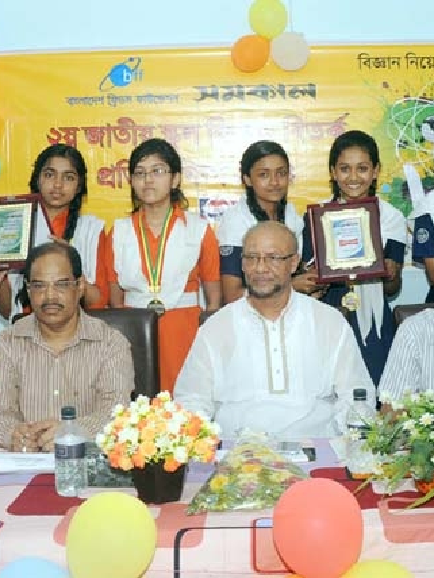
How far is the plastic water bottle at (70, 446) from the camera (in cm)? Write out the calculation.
Edges: (69, 406), (70, 497)
Actual size: about 23.1 cm
Size in the image = sqrt((70 - 69)^2 + (497 - 406)^2) = 91 px
Focal length: about 940 px
Depth = focal length * actual size / size in the image = 940 * 23.1 / 91 = 238.6 cm
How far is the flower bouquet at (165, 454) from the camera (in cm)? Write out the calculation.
Edges: (102, 427), (181, 496)
Actual size: about 25.0 cm
Size in the image = sqrt((181 - 102)^2 + (496 - 427)^2) = 105 px
Depth = focal length * actual size / size in the image = 940 * 25.0 / 105 = 223.8 cm
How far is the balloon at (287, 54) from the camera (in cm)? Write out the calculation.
Edges: (269, 51), (310, 51)
Actual size: about 22.0 cm
Size in the image = 310 - 269 = 41 px
Depth = focal length * actual size / size in the image = 940 * 22.0 / 41 = 504.4 cm
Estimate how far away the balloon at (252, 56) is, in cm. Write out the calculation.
Edges: (230, 53), (270, 53)
Actual size: about 21.8 cm
Size in the image = 270 - 230 = 40 px
Depth = focal length * actual size / size in the image = 940 * 21.8 / 40 = 512.3 cm
